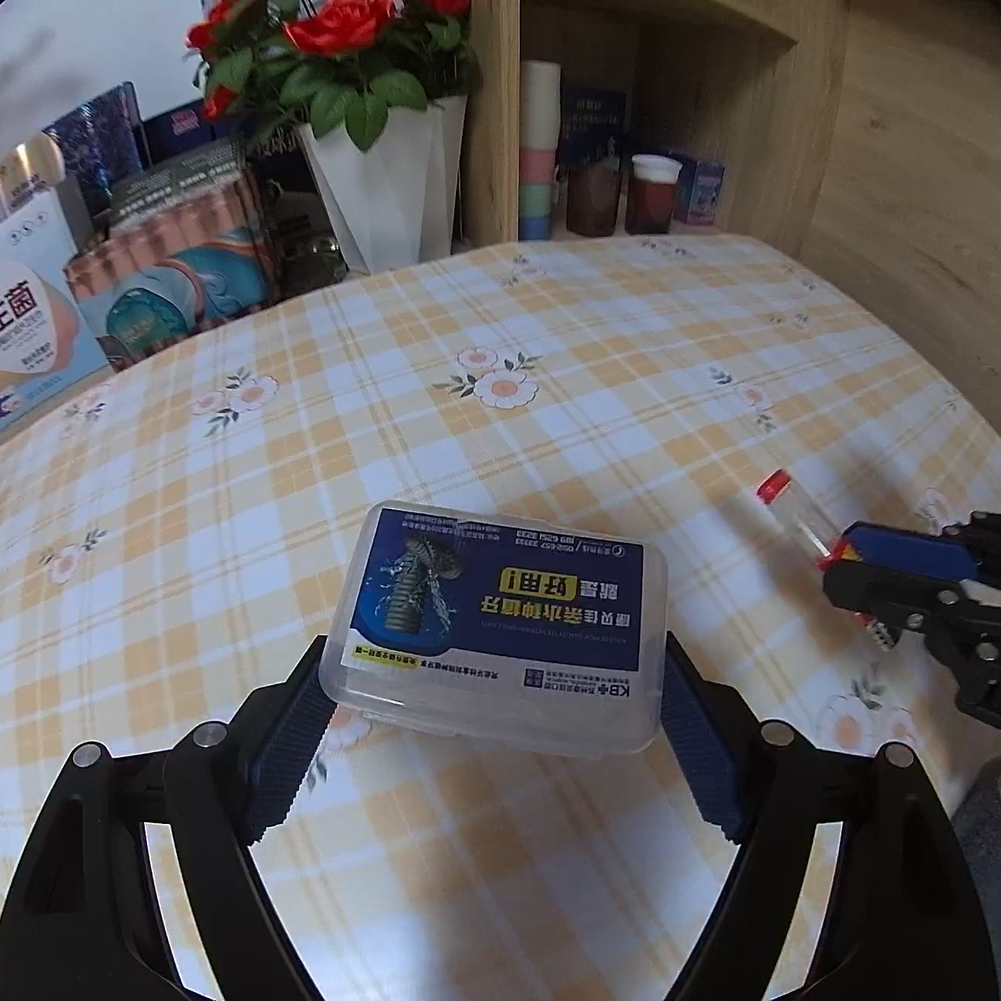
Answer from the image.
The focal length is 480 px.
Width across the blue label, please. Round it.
Close to 3 centimetres.

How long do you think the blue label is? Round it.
That's around 6 centimetres.

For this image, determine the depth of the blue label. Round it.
It's 11 centimetres away.

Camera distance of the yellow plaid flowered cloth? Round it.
Depth: 21 centimetres.

